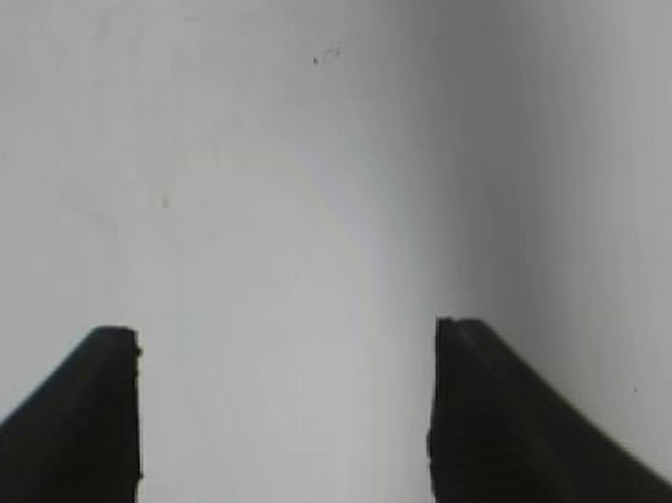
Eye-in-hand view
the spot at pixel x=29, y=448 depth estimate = 3.4 inches
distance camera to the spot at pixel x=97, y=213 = 13.7 inches
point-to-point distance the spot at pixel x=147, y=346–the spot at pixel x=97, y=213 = 2.2 inches
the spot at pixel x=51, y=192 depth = 13.7 inches
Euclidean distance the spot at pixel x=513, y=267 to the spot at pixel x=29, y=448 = 10.7 inches
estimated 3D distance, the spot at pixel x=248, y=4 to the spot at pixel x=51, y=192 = 4.3 inches
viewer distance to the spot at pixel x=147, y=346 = 13.9 inches
